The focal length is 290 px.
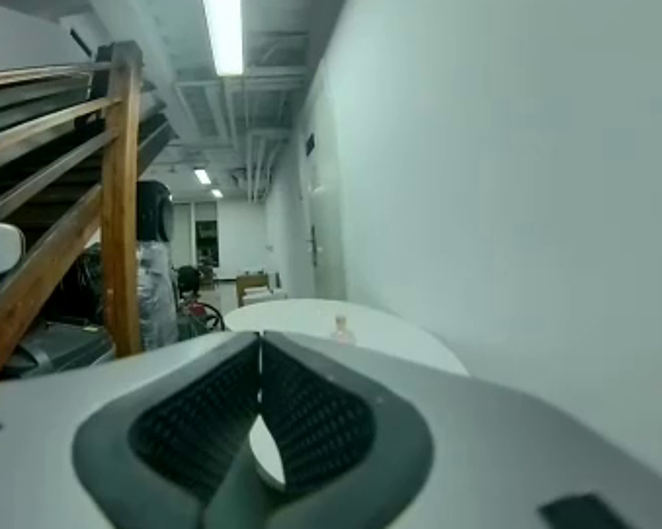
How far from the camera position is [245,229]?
163.13 inches

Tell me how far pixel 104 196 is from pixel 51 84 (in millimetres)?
1980

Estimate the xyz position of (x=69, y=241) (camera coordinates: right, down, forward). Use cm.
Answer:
(-97.2, -3.5, 84.5)

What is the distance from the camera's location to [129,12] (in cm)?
80.4

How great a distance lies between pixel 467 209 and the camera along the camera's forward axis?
63.5 centimetres

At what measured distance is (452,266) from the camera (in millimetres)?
726

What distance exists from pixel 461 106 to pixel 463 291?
40.8cm

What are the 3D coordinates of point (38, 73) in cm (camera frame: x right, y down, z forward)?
(-81.8, -50.3, 44.9)

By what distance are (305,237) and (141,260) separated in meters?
1.285

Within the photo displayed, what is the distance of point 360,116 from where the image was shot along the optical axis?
1052 millimetres

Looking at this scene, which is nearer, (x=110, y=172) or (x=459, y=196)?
(x=459, y=196)

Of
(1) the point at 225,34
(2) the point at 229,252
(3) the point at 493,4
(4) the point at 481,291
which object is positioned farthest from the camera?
(2) the point at 229,252

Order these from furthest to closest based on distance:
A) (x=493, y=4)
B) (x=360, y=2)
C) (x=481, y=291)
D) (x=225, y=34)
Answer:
(x=225, y=34)
(x=360, y=2)
(x=481, y=291)
(x=493, y=4)

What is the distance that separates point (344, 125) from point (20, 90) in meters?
2.534

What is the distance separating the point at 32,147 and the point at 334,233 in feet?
7.873

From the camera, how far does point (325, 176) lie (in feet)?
5.425

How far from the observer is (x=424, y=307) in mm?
867

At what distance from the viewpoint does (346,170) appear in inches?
51.40

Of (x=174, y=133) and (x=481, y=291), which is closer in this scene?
(x=481, y=291)

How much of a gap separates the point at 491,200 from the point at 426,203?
228mm

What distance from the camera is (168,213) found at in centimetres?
238.5

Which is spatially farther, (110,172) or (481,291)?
(110,172)

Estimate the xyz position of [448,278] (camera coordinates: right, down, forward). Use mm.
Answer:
(289, 40, 746)
